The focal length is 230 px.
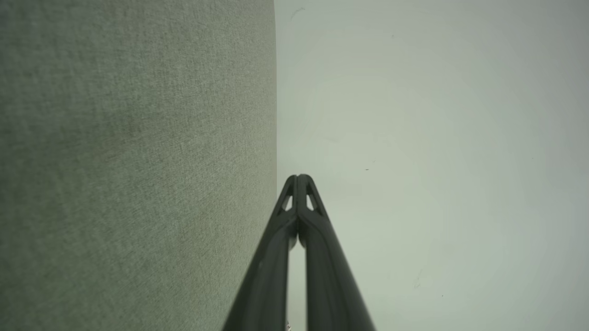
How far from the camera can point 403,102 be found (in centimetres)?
46.5

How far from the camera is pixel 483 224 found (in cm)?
50.8

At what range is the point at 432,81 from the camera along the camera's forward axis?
0.442m

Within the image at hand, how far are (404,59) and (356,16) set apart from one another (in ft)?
0.422

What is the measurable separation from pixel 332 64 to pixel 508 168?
0.442 metres

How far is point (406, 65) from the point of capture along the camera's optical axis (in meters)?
0.443

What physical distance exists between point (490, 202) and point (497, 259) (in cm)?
16.5

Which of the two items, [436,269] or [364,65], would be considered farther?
[436,269]

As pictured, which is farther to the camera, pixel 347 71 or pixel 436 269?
pixel 436 269

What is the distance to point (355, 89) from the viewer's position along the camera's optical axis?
473 mm

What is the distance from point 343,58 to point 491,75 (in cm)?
29.1

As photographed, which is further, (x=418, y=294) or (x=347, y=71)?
(x=418, y=294)

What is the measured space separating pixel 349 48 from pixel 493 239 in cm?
55.6

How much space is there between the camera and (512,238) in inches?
19.95

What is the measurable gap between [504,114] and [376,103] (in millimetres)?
257

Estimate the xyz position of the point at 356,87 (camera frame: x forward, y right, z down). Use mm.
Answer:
(471, 136, -154)

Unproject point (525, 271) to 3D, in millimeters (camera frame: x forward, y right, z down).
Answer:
(531, 592, 281)

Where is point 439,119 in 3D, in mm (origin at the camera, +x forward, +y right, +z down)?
(458, 306, -85)

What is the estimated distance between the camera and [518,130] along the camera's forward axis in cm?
44.1

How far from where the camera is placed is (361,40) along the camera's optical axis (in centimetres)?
44.2

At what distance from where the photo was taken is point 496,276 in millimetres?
545
